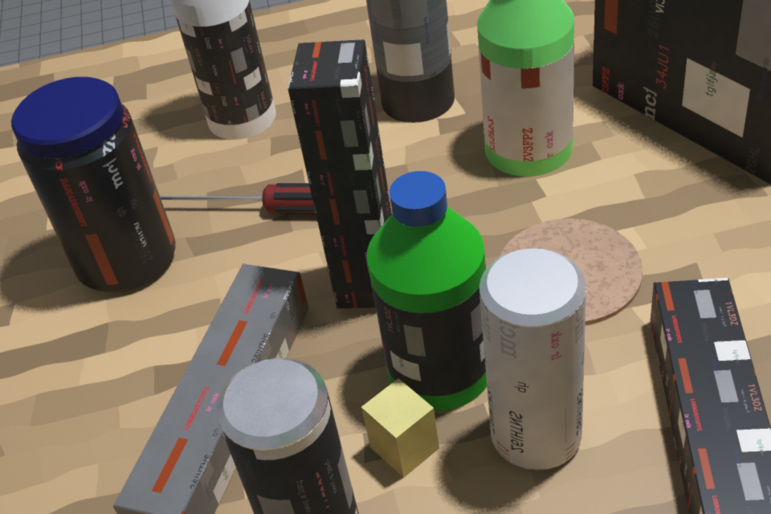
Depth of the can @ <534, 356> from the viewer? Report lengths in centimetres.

53.0 centimetres

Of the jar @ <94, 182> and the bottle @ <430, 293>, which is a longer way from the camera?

The jar

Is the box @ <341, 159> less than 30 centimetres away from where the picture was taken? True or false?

False

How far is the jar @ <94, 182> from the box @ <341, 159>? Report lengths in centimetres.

16.9 centimetres

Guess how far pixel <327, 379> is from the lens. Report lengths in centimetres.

67.2 centimetres

